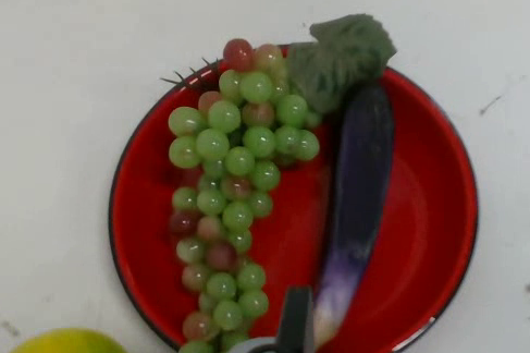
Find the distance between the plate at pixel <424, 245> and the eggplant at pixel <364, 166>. It comes to 2.9 inches.
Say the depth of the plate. The camera is 18.1 inches from the plate.
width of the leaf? Close to 2.0 inches.
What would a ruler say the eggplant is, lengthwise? Maybe 6.8 inches.
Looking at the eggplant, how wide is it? My estimate is 1.2 inches.
